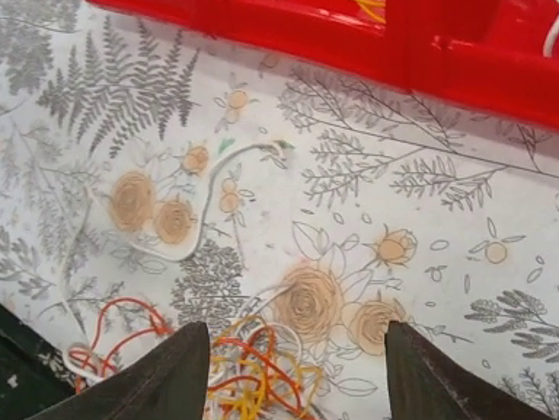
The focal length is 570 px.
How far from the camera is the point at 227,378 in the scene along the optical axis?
1.013ft

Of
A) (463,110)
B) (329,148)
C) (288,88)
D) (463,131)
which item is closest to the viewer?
(463,110)

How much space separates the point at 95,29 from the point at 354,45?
24.0cm

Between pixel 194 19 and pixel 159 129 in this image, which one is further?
pixel 159 129

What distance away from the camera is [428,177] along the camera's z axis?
270mm

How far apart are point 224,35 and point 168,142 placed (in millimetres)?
83

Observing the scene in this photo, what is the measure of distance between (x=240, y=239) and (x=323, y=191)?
0.057 m

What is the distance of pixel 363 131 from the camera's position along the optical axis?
0.962ft

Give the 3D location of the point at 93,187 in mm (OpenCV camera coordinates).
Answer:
(-126, -15, 396)

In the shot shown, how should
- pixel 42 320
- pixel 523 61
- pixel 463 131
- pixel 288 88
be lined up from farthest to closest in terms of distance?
pixel 42 320
pixel 288 88
pixel 463 131
pixel 523 61

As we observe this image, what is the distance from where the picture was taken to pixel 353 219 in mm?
287

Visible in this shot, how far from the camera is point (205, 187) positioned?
34.2cm

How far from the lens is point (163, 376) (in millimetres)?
100

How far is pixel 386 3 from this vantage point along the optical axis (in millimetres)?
231

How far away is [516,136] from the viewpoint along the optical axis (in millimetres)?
252

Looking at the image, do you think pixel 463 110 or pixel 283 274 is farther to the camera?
pixel 283 274

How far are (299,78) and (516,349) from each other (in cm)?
18.0

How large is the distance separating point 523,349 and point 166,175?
22.9cm

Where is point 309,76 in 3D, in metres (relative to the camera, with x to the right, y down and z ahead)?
(0.016, -0.072, 0.317)

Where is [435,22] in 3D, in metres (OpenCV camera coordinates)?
(0.060, -0.072, 0.224)

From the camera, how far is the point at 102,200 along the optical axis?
0.389 metres

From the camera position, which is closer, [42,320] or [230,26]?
[230,26]

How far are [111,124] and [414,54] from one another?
0.232 m
